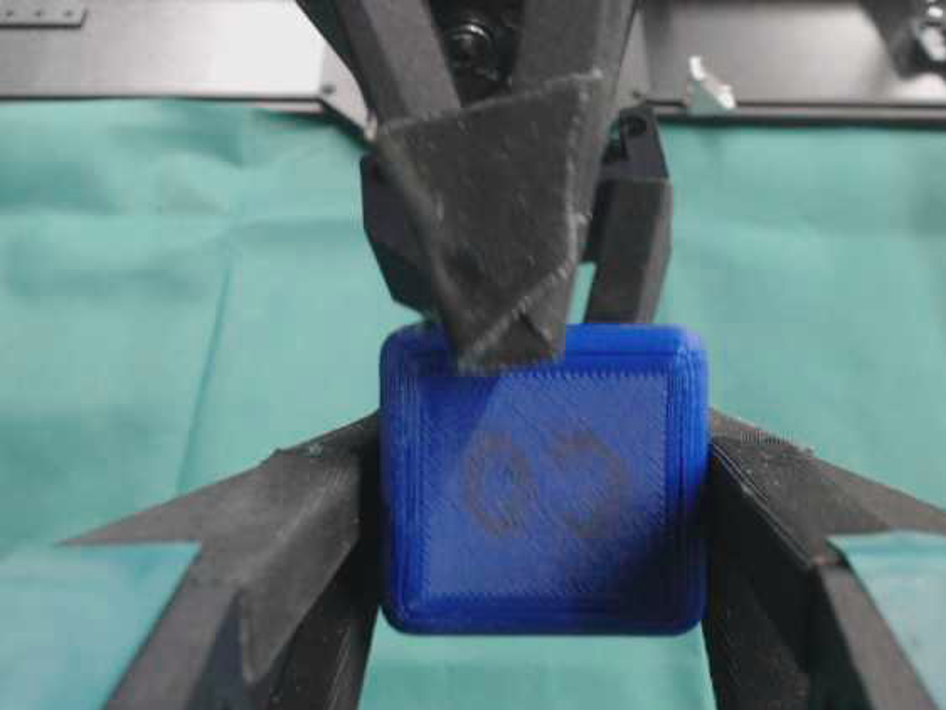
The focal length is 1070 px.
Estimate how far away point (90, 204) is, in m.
0.602
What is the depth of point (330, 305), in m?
0.565
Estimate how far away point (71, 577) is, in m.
0.094
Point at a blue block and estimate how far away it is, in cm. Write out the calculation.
Location: (480, 505)
Endpoints: (382, 479), (702, 479)
Apparent size = 702 - 382 = 320 px
Real size ≈ 4.2 cm
Distance = focal length · real size / apparent size = 1070 · 4.2 / 320 = 14.0 cm
